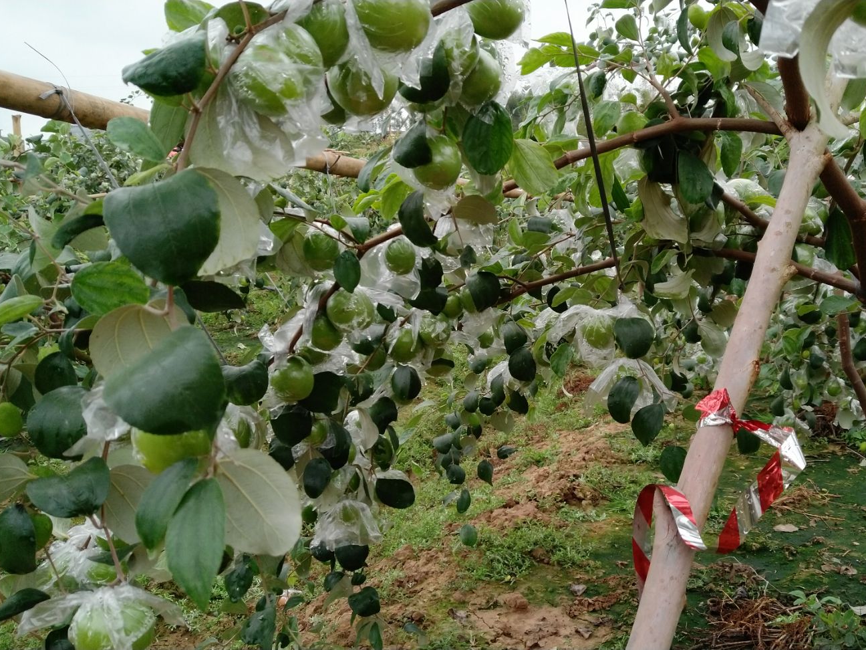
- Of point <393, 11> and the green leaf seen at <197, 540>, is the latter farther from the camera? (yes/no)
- no
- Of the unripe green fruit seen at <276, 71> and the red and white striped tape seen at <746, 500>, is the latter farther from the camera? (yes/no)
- yes
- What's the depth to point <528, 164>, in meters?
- 0.875 m
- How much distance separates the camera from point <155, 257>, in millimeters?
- 480 mm
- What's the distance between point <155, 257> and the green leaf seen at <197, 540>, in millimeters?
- 171 mm
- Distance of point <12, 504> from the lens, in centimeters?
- 77.6 cm
